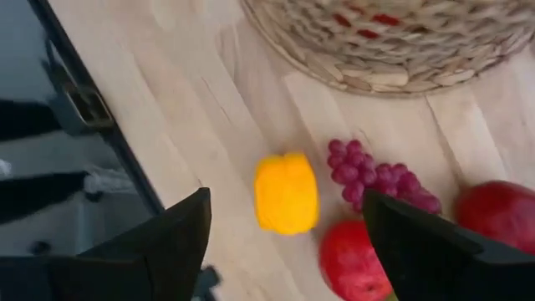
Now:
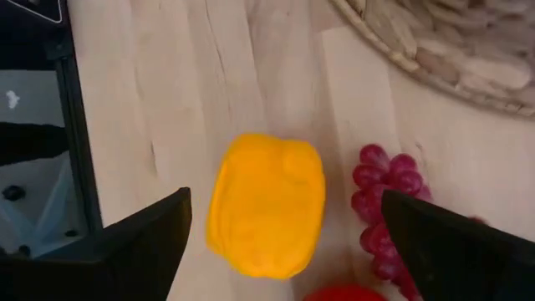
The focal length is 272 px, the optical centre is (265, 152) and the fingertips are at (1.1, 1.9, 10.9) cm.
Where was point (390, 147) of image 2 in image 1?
[345, 136]
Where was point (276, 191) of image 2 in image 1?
[290, 186]
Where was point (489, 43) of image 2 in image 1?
[381, 63]
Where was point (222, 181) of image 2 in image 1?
[258, 190]
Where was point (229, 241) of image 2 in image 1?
[273, 220]
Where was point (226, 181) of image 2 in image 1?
[261, 188]
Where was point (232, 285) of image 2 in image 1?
[274, 241]
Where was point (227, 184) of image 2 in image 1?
[262, 190]
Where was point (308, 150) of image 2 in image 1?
[301, 159]
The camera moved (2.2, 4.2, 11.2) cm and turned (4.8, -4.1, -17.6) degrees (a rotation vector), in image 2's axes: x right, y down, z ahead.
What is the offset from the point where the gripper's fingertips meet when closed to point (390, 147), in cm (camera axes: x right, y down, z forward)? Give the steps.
Match in image 1: (345, 136)
Lens distortion: small
With the camera's turn undone = (345, 136) rotated by (-4.8, 4.1, 17.6) degrees = (364, 187)
Parallax in y = 187 - 147 = 40 px
Pixels from centre = 187 - 152 = 35 px
Depth = (focal length * move down - pixels from centre * move ahead) / parallax = (272 * 4.2 - 35 * 11.2) / 40 = (1142.4 - 392) / 40 = 750.4 / 40 = 18.8 cm
Right of the camera = (x - centre x) * depth / focal length = (390 - 265) * 18.8 / 272 = 8.6 cm
Down from the camera = (y - centre y) * depth / focal length = (147 - 152) * 18.8 / 272 = -0.3 cm
From the fingertips = (right, down, depth) - fingertips = (8.6, -0.3, 18.8) - (1.1, 1.9, 10.9) = (7.5, -2.2, 7.9) cm
Would closing now pinch that exact spot? no
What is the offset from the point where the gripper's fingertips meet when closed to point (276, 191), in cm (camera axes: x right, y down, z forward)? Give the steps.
Match in image 1: (290, 186)
Lens distortion: small
With the camera's turn undone = (290, 186) rotated by (-4.8, 4.1, 17.6) degrees = (295, 219)
Parallax in y = 219 - 191 = 28 px
Pixels from centre = 219 - 152 = 67 px
Depth = (focal length * move down - pixels from centre * move ahead) / parallax = (272 * 4.2 - 67 * 11.2) / 28 = (1142.4 - 750.4) / 28 = 392 / 28 = 14.0 cm
Right of the camera = (x - centre x) * depth / focal length = (276 - 265) * 14.0 / 272 = 0.6 cm
Down from the camera = (y - centre y) * depth / focal length = (191 - 152) * 14.0 / 272 = 2.0 cm
From the fingertips = (right, down, depth) - fingertips = (0.6, 2.0, 14.0) - (1.1, 1.9, 10.9) = (-0.5, 0.1, 3.1) cm
Would closing now pinch that exact spot? no
